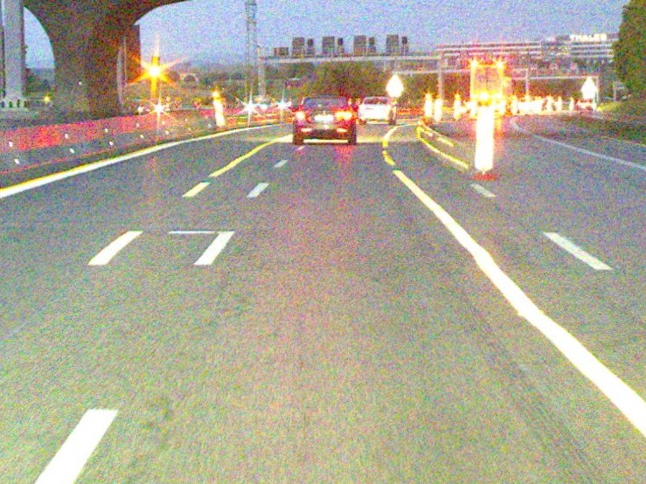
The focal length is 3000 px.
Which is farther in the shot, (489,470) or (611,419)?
(611,419)

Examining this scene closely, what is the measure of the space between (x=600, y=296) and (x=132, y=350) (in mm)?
5751

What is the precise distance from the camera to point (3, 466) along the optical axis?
12184 mm

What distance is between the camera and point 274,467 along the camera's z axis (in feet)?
39.5

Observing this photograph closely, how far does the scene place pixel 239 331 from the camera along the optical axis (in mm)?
19127

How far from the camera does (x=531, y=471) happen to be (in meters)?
12.1

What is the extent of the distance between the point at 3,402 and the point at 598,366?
363cm

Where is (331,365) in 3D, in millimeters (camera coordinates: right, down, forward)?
(48, 681, 16608)

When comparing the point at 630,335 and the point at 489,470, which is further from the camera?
the point at 630,335

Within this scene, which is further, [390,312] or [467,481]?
[390,312]

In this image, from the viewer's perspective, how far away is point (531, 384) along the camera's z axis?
15499 millimetres

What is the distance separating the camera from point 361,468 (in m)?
12.1

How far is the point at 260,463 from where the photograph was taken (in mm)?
12327

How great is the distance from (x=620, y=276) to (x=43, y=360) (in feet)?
29.4

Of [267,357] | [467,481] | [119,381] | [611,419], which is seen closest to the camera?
[467,481]

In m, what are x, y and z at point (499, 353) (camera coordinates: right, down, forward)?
(1.03, 0.65, 17.49)

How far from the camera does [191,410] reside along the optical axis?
1439cm

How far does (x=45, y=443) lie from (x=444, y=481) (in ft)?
6.98

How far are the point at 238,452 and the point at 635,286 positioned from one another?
37.8ft

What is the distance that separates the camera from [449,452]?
1274 centimetres

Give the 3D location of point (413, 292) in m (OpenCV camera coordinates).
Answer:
(0.69, 0.38, 22.81)

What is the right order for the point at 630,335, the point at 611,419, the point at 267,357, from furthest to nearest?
1. the point at 630,335
2. the point at 267,357
3. the point at 611,419

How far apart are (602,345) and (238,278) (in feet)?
22.1
